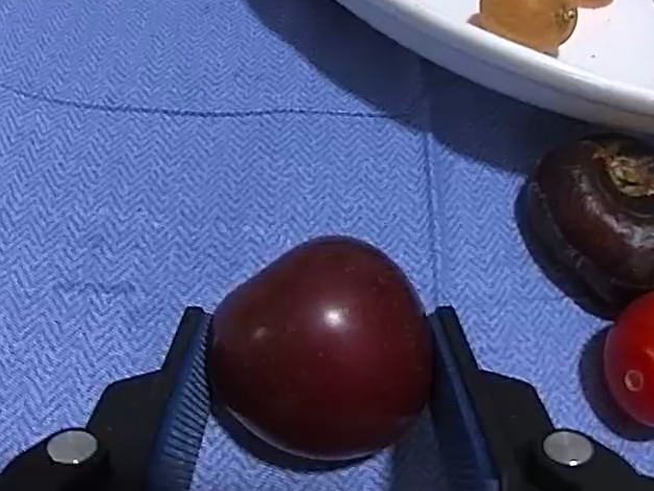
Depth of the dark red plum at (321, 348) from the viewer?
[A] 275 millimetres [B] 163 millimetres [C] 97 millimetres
[C]
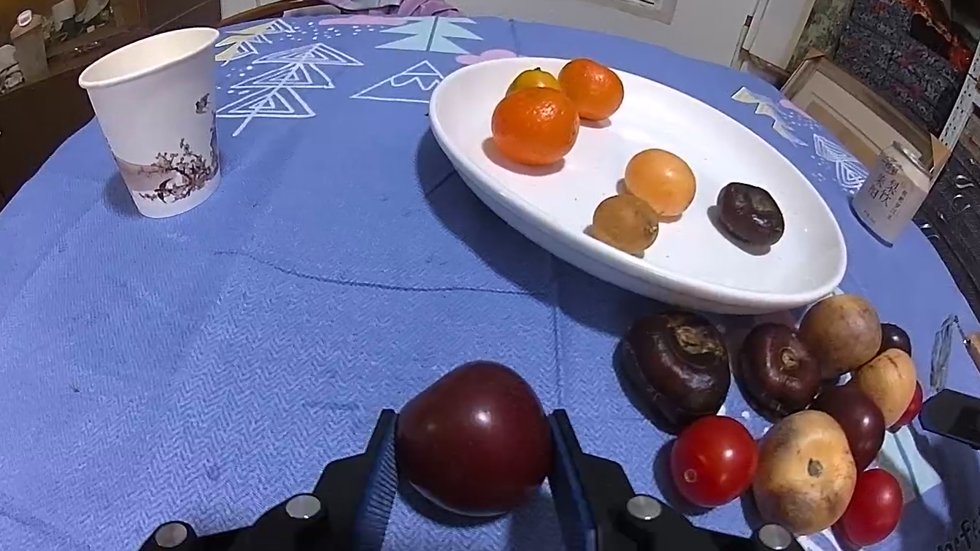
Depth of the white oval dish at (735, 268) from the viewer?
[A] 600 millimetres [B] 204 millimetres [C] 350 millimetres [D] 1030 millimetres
[B]
